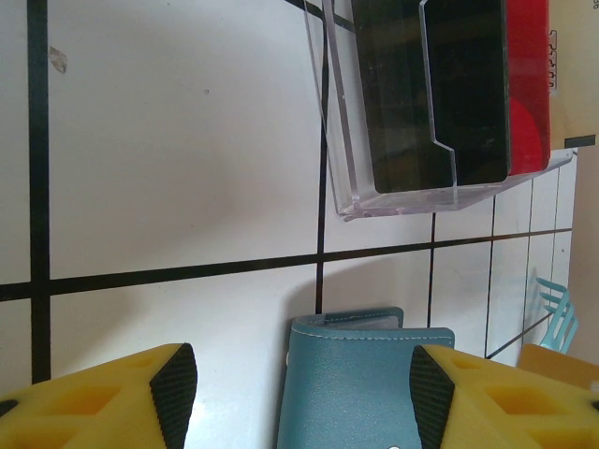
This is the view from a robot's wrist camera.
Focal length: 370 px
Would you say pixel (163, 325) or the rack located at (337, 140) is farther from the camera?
The rack located at (337, 140), I'd say.
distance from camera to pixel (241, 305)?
13.2 centimetres from the camera.
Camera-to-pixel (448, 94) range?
Roughly 14.5 centimetres.
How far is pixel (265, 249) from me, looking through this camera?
Its depth is about 13.8 centimetres.
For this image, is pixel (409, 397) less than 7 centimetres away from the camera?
No.
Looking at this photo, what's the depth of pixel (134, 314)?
The camera is 10.6 centimetres from pixel (134, 314).
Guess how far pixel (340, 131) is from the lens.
Looks like 16.2 centimetres.
